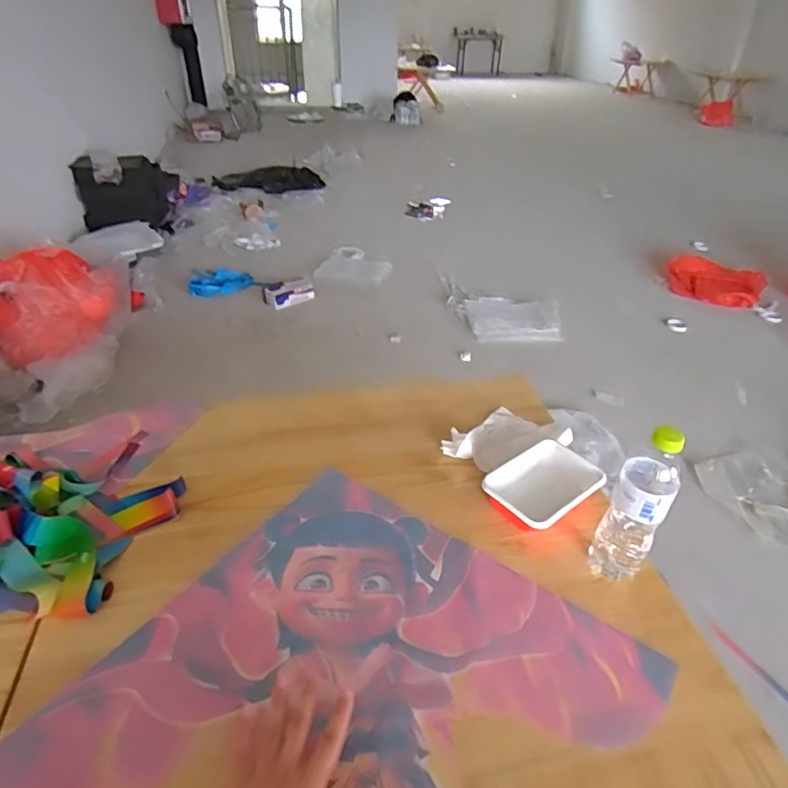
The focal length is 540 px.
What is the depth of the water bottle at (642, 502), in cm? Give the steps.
Edges: (673, 427), (610, 579)
Actual span ~ 21.2 cm
Span in pixels = sqrt((673 - 610)**2 + (579 - 427)**2) = 165 px
Depth = focal length * actual span / span in pixels = 540 * 21.2 / 165 = 69.4 cm
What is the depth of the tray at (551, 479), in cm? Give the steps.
Edges: (481, 485), (606, 476)
Actual span ~ 19.6 cm
Span in pixels = sqrt((606 - 481)**2 + (485 - 476)**2) = 125 px
Depth = focal length * actual span / span in pixels = 540 * 19.6 / 125 = 84.7 cm
